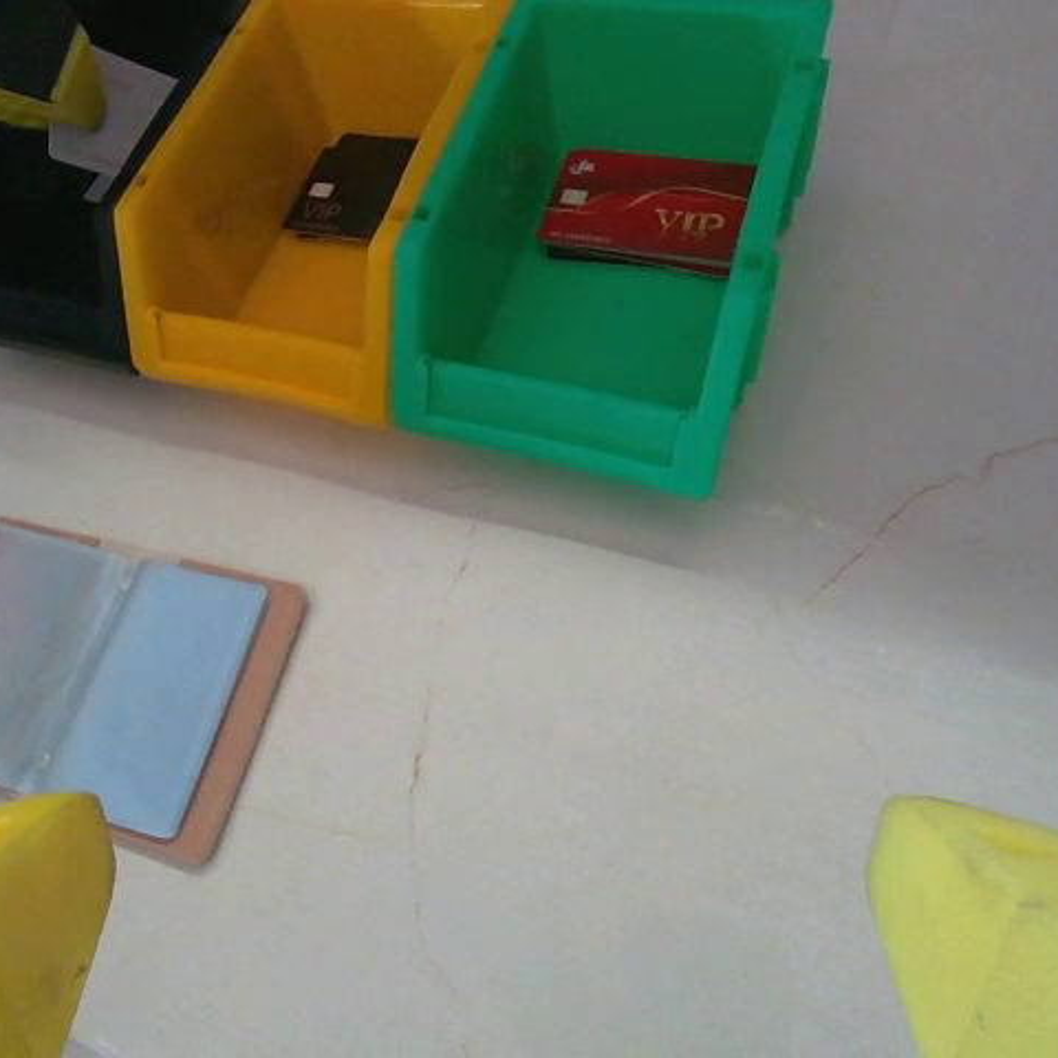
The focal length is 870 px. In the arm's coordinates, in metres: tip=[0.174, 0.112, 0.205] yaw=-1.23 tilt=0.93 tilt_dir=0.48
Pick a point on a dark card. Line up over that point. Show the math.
Dark card: pixel (351, 188)
Where the gripper would land: (601, 912)
Gap right in the image ≈ -0.100 m
Gap up in the image ≈ 0.313 m
Image right, in the arm's axes = (cos(yaw), sin(yaw)) = (cos(-1.23), sin(-1.23)) = (0.334, -0.942)
Image up, in the arm's axes = (-sin(yaw), cos(yaw)) = (0.942, 0.334)
Move = gap right × image right + gap up × image up = -0.100 × (0.334, -0.942) + 0.313 × (0.942, 0.334) = (0.261, 0.199) m
Target = tip + move = (0.174, 0.112) + (0.261, 0.199) = (0.435, 0.311) m
Distance to move = √(0.261² + 0.199²) = 0.328 m
Lined up to begin with (within 0.02 m)? 0.328 ≥ 0.02, so no
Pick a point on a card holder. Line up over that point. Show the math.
Card holder: pixel (87, 677)
Where the gripper would land: (601, 912)
Gap right in the image ≈ -0.189 m
Gap up in the image ≈ 0.081 m
Image right, in the arm's axes = (cos(yaw), sin(yaw)) = (cos(-1.23), sin(-1.23)) = (0.334, -0.942)
Image up, in the arm's axes = (-sin(yaw), cos(yaw)) = (0.942, 0.334)
Move = gap right × image right + gap up × image up = -0.189 × (0.334, -0.942) + 0.081 × (0.942, 0.334) = (0.013, 0.205) m
Target = tip + move = (0.174, 0.112) + (0.013, 0.205) = (0.187, 0.317) m
Distance to move = √(0.013² + 0.205²) = 0.205 m
Lined up to begin with (within 0.02 m)? 0.205 ≥ 0.02, so no
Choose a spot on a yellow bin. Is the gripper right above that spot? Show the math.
Yellow bin: pixel (252, 333)
Where the gripper would land: (601, 912)
Gap right in the image ≈ -0.120 m
Gap up in the image ≈ 0.203 m
Image right, in the arm's axes = (cos(yaw), sin(yaw)) = (cos(-1.23), sin(-1.23)) = (0.334, -0.942)
Image up, in the arm's axes = (-sin(yaw), cos(yaw)) = (0.942, 0.334)
Move = gap right × image right + gap up × image up = -0.120 × (0.334, -0.942) + 0.203 × (0.942, 0.334) = (0.151, 0.181) m
Target = tip + move = (0.174, 0.112) + (0.151, 0.181) = (0.325, 0.293) m
Distance to move = √(0.151² + 0.181²) = 0.236 m
Lined up (within 0.02 m)? 0.236 ≥ 0.02, so no
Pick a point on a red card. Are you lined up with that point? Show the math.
Red card: pixel (651, 210)
Where the gripper would land: (601, 912)
Gap right in the image ≈ 0.037 m
Gap up in the image ≈ 0.268 m
Image right, in the arm's axes = (cos(yaw), sin(yaw)) = (cos(-1.23), sin(-1.23)) = (0.334, -0.942)
Image up, in the arm's axes = (-sin(yaw), cos(yaw)) = (0.942, 0.334)
Move = gap right × image right + gap up × image up = 0.037 × (0.334, -0.942) + 0.268 × (0.942, 0.334) = (0.265, 0.055) m
Target = tip + move = (0.174, 0.112) + (0.265, 0.055) = (0.439, 0.167) m
Distance to move = √(0.265² + 0.055²) = 0.271 m
Lined up (within 0.02 m)? 0.271 ≥ 0.02, so no
